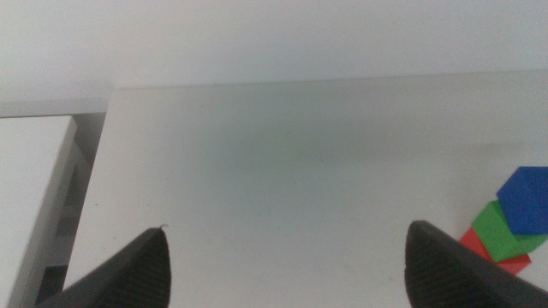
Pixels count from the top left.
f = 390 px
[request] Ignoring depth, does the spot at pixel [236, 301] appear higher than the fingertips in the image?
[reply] No.
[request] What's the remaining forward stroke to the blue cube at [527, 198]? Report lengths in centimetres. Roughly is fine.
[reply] Along the gripper's pointing direction, the blue cube at [527, 198] lies ahead of the fingertips by 23 cm.
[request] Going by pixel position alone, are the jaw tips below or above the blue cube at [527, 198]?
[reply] In the picture, the jaw tips are below the blue cube at [527, 198].
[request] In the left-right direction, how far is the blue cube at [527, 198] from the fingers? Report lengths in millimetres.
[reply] The arm's lateral step to align the jaws with the blue cube at [527, 198] is 237 mm right.
